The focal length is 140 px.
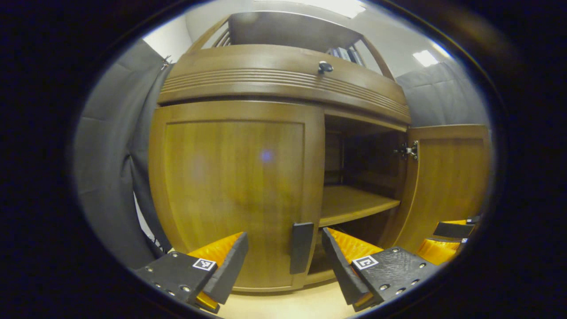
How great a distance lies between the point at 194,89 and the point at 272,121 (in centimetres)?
14.9

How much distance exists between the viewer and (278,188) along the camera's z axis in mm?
209

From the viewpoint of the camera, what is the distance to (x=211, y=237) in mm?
190

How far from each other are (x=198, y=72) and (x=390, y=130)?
1.562 feet

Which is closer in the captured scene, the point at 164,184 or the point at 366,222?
the point at 164,184

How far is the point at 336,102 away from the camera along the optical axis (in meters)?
0.225

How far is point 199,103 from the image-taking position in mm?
174

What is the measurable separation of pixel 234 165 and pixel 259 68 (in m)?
0.192

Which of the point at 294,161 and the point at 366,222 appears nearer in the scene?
the point at 294,161

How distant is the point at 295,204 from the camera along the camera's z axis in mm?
216

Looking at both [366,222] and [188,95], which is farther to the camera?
[366,222]

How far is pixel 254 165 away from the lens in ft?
0.654

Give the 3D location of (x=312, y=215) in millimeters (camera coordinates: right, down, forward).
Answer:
(51, 105, 222)

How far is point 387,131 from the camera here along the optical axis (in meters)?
0.327

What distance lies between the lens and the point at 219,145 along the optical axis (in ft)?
0.614

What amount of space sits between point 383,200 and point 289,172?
326mm

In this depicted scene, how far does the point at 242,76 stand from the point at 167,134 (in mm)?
161

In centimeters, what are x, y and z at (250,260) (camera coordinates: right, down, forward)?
(-6.3, 21.8, 20.7)

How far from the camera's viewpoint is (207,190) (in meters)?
0.186

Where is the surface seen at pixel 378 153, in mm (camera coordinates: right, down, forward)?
(324, -31, 399)

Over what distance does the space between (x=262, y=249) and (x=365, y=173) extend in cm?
45.7
